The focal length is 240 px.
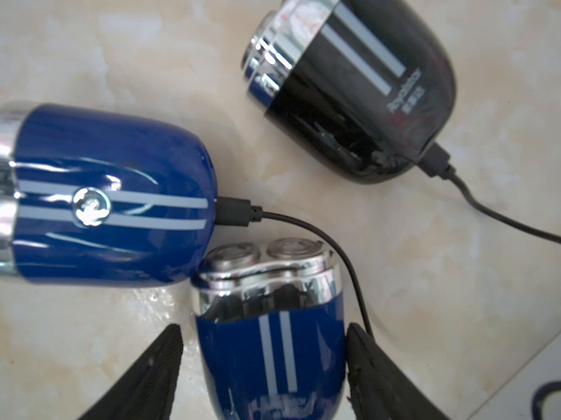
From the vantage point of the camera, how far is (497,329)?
13.3 cm

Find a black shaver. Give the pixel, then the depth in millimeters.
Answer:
[360,94], 75 millimeters

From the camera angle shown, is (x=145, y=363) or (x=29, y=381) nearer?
(x=145, y=363)

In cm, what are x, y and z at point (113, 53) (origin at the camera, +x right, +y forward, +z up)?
(-6.7, 8.8, 5.9)

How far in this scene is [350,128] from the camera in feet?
0.257

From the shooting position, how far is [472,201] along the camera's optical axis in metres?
0.115

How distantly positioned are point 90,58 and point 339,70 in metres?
0.096

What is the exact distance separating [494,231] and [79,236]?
0.174m

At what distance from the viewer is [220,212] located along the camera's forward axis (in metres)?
0.085

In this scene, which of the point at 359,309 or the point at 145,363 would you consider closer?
the point at 145,363

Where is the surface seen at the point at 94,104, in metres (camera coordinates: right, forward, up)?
(-0.076, 0.089, 0.040)

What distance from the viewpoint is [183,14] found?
3.58 inches

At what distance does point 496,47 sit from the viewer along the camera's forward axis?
11.5 centimetres

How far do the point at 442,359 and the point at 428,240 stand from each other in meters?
0.060

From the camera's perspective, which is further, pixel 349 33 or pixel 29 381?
pixel 29 381

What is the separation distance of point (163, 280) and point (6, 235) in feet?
0.136

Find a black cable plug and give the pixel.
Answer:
(234, 214)

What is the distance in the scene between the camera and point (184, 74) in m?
0.093

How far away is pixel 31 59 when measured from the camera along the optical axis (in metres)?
0.084
